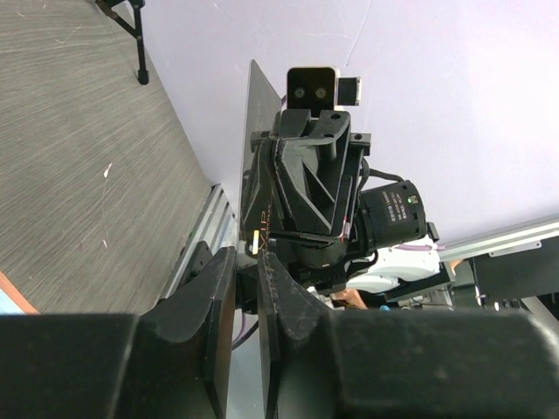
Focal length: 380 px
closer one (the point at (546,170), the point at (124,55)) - the point at (124,55)
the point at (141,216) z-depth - 44.7 centimetres
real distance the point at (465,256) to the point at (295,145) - 72.7 centimetres
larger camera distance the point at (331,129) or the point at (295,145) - the point at (331,129)
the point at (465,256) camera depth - 81.6 centimetres
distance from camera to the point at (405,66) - 66.5 centimetres
